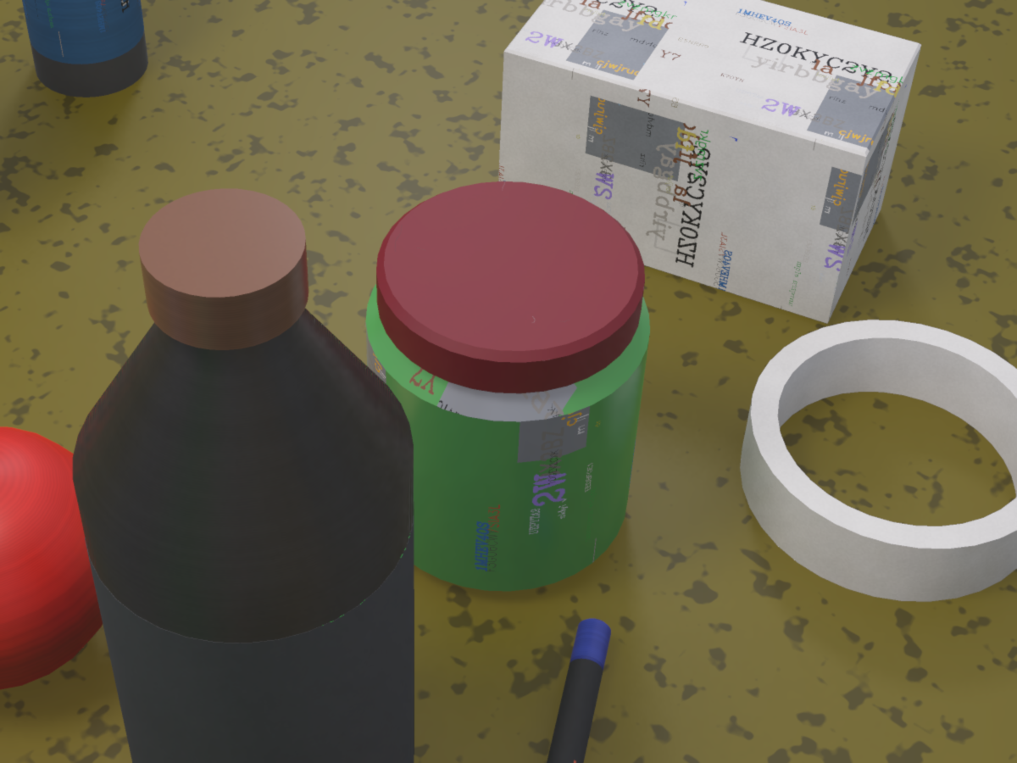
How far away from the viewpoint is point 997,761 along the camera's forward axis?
46.3 cm

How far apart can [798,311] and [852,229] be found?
37 mm

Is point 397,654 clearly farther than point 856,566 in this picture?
No

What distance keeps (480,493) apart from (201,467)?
14.4 cm

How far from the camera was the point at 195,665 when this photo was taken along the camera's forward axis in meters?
0.35

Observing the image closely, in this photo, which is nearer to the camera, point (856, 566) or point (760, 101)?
point (856, 566)

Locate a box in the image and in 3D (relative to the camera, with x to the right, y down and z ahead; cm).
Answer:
(714, 135), at (6.5, -7.7, 54.8)

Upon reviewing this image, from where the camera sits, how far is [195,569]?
33.2 centimetres

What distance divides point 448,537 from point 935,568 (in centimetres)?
13.7

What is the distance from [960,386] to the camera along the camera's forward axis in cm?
54.4

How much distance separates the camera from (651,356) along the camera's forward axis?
1.857ft

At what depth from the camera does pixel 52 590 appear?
0.43 m

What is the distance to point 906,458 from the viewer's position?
0.54 meters

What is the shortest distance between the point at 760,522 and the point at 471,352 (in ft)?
0.43

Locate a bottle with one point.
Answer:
(249,509)

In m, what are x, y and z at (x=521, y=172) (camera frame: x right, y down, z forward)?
(0.004, -0.071, 0.591)

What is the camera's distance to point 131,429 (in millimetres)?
333

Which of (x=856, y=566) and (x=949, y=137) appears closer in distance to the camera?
(x=856, y=566)

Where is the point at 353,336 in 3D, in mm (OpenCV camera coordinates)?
(-50, -14, 567)
